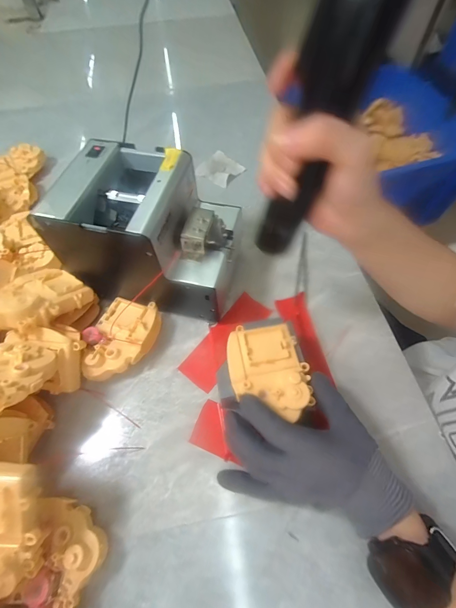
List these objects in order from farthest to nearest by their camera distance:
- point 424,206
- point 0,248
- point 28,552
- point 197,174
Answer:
point 424,206 > point 197,174 > point 0,248 > point 28,552

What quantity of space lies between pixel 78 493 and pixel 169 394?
0.123 m

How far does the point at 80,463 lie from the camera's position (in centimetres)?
30.0

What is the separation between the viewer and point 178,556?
0.850 ft

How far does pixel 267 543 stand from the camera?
0.855 ft

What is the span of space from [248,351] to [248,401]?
51 mm

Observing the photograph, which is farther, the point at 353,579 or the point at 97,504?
the point at 97,504

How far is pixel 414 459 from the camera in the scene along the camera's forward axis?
29.3cm

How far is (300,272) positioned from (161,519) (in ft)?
1.057

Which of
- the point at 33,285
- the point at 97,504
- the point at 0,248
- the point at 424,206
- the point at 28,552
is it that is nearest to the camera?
the point at 28,552

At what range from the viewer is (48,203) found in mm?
280

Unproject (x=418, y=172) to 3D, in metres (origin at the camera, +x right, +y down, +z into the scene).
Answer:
(0.395, -0.273, 0.614)

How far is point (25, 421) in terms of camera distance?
27.0 cm

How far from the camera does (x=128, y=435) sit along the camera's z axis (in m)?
0.312

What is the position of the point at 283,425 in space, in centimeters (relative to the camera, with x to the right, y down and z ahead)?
(4.6, 10.2, 24.7)

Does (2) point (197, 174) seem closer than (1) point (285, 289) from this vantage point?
No

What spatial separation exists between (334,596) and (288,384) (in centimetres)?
17.1

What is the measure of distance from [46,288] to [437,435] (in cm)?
44.2

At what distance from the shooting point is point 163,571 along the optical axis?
254 mm

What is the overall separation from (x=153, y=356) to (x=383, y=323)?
28.4 cm

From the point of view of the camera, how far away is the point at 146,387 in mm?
337

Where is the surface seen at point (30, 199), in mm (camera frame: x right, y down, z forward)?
(-314, -166, 471)

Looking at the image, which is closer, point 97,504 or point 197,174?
point 97,504
